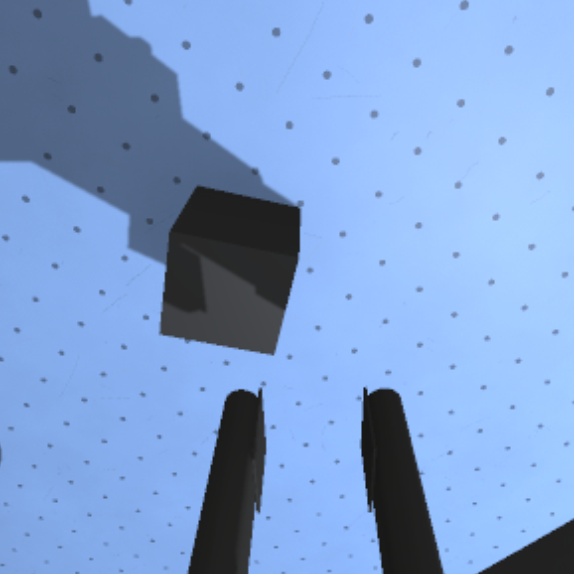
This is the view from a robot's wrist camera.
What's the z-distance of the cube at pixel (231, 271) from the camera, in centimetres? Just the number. 16.5
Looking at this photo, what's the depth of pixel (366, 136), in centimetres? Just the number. 18.1
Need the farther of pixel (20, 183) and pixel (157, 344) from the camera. pixel (157, 344)
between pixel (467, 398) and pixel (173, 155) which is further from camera pixel (467, 398)
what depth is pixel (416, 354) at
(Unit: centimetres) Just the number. 23.8
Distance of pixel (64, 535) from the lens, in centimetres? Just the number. 33.3
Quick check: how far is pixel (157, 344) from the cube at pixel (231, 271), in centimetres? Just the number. 9.5
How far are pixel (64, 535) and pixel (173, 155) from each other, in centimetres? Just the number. 28.2
